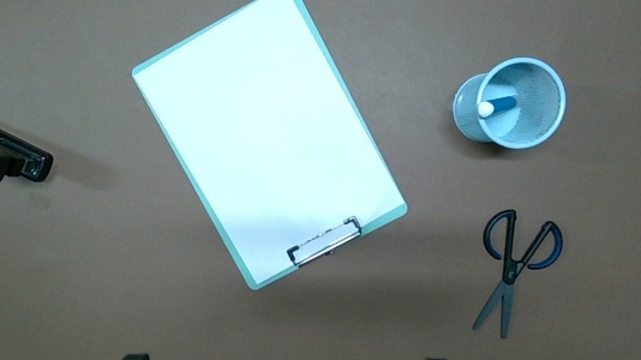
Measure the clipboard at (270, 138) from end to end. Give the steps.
True size ≈ 30.8 cm
Edges: (211, 26), (330, 252)
Size in the image = √((330 - 211)² + (252 - 26)²) = 255 px
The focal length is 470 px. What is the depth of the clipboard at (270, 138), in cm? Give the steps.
Distance = focal length · true size / size in the image = 470 · 30.8 / 255 = 56.8 cm
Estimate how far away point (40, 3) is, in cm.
55.4
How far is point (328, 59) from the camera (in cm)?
55.4
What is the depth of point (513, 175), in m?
0.566
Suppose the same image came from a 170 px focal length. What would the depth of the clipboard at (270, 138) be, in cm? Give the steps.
Distance = focal length · true size / size in the image = 170 · 30.8 / 255 = 20.5 cm
